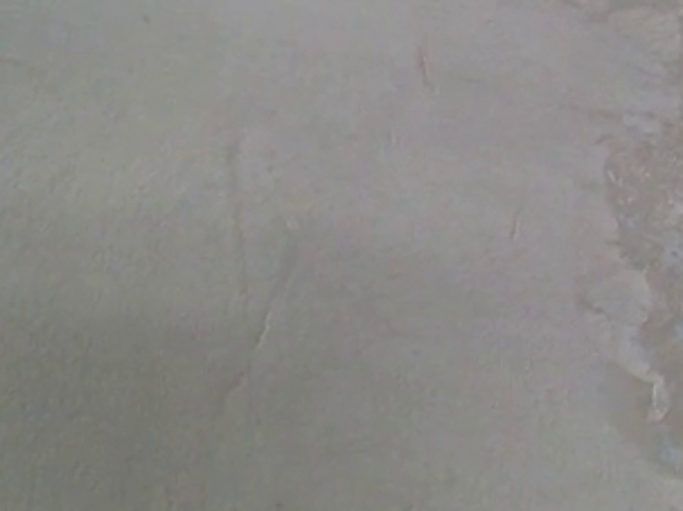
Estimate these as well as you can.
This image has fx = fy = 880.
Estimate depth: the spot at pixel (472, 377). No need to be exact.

Close to 24 cm.

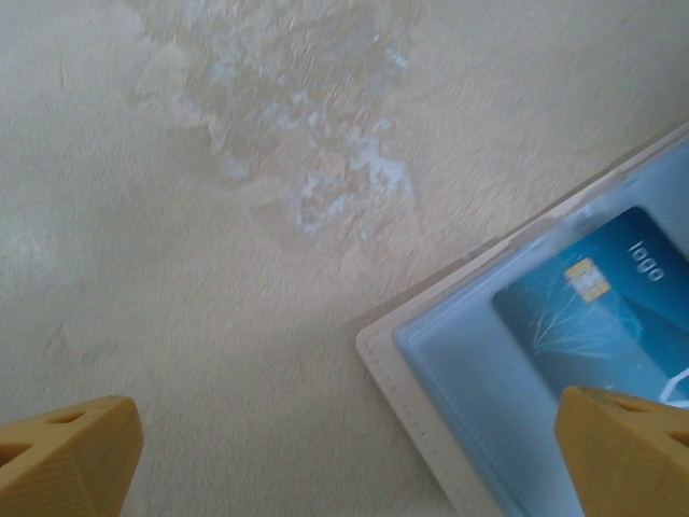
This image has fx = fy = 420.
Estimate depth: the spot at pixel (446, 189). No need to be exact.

Close to 14 cm.

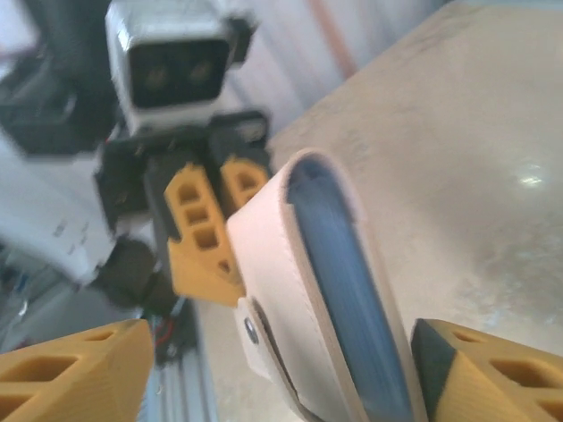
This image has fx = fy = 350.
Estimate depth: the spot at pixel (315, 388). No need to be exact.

Close to 10 cm.

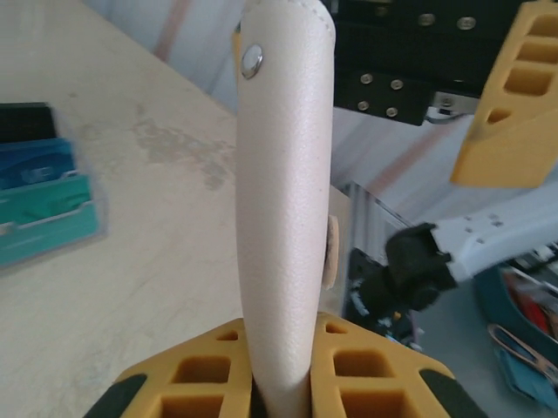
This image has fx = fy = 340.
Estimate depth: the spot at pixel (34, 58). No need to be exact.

Close to 44 cm.

